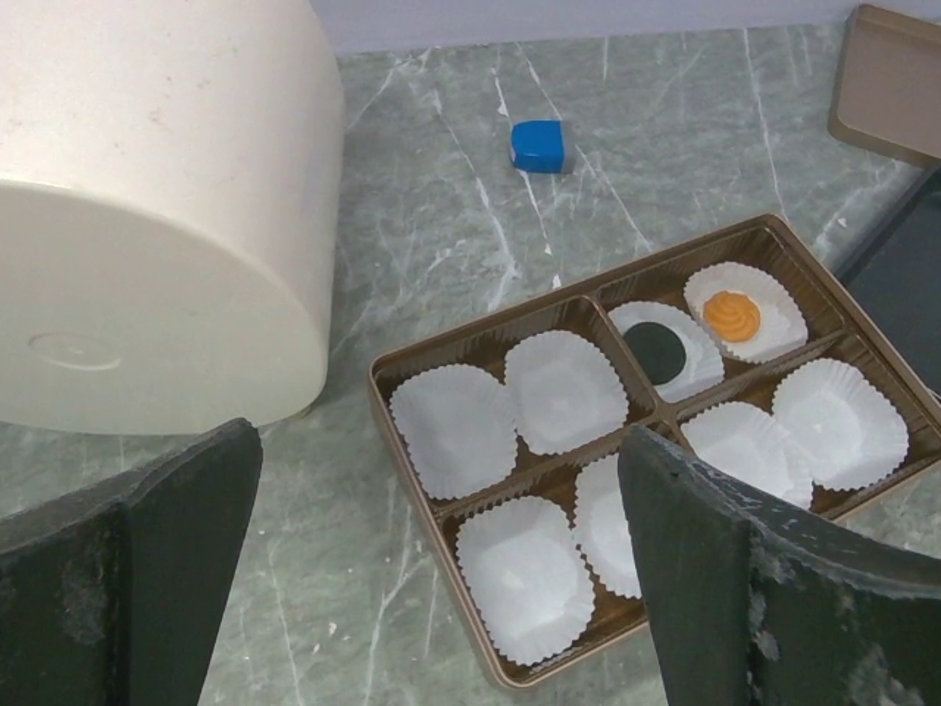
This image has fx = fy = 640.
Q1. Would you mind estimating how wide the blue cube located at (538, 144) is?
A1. 0.045 meters

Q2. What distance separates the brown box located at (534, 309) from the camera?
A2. 0.415 meters

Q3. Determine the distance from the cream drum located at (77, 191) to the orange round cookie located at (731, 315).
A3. 0.413 meters

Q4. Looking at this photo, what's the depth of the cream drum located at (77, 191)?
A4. 0.200 meters

